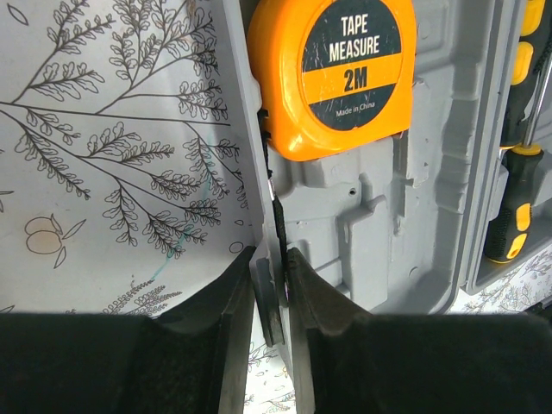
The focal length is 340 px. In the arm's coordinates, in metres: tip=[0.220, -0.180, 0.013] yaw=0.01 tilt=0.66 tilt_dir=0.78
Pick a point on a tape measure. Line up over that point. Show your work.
Tape measure: pixel (332, 73)
Spot straight below the gripper: (264, 248)
Error right in the picture ≈ 0.010 m
Error up in the picture ≈ 0.075 m
Picture right, in the arm's axes = (cos(yaw), sin(yaw)) = (cos(0.01), sin(0.01)) = (1.000, 0.010)
Picture up, in the arm's axes = (-sin(yaw), cos(yaw)) = (-0.010, 1.000)
Move = error right × picture right + error up × picture up = 0.010 × (1.000, 0.010) + 0.075 × (-0.010, 1.000) = (0.009, 0.075) m
Target = tip + move = (0.220, -0.180) + (0.009, 0.075) = (0.229, -0.105) m
Distance to move = √(0.009² + 0.075²) = 0.076 m
Lined up before the move (within 0.02 m)? 0.076 ≥ 0.02, so no
